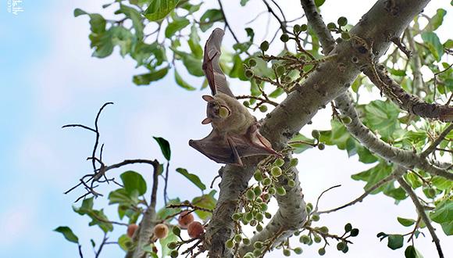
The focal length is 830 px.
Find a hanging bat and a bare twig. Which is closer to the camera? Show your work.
Hanging bat: at (226, 116), depth ~ 144.6 cm
Bare twig: at (368, 191), depth ~ 199.5 cm
Compare the depths: 144.6 < 199.5
Answer: hanging bat
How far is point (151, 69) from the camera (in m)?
2.885
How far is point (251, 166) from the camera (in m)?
1.604
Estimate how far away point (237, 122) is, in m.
1.467
